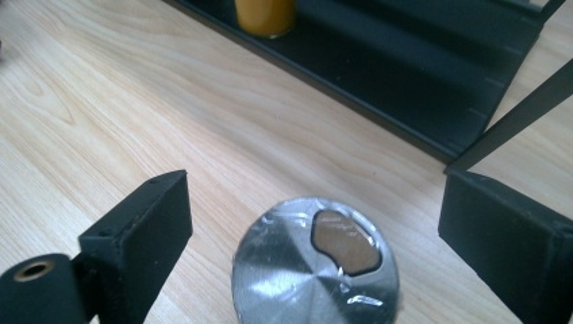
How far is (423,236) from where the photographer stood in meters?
0.218

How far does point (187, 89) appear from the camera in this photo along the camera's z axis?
27.9 cm

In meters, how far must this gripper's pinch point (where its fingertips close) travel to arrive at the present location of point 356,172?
0.137

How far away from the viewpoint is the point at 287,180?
0.781 feet

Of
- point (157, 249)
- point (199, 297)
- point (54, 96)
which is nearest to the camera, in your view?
point (157, 249)

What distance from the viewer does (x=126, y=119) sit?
0.265 meters

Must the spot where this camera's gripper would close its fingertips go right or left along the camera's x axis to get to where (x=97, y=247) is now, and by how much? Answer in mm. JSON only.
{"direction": "left", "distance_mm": 47}

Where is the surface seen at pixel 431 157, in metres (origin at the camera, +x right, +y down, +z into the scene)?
(0.122, -0.004, 0.245)

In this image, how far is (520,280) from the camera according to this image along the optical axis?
67 millimetres

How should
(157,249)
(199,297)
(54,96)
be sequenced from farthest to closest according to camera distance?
(54,96) → (199,297) → (157,249)

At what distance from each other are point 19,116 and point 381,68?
33.7 centimetres

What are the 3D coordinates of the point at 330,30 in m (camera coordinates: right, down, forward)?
(0.045, -0.133, 0.296)

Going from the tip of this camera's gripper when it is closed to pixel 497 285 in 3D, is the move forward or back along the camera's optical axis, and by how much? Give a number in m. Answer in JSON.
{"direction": "back", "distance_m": 0.038}

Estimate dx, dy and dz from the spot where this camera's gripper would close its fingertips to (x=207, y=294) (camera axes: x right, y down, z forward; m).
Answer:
(-0.063, 0.085, 0.089)

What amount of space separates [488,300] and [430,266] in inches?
1.63

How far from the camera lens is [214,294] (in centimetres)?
20.1

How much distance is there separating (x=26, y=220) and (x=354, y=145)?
10.51 inches

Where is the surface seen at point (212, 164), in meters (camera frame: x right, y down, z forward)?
(-0.061, 0.002, 0.244)

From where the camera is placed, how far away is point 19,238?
219mm

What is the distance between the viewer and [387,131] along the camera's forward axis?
10.10 inches

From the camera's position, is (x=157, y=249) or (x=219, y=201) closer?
(x=157, y=249)

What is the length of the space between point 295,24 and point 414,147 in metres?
0.169

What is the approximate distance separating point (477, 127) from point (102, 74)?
1.149 feet

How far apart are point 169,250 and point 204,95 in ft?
0.718

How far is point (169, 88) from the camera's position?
280mm

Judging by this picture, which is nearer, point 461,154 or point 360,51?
point 461,154
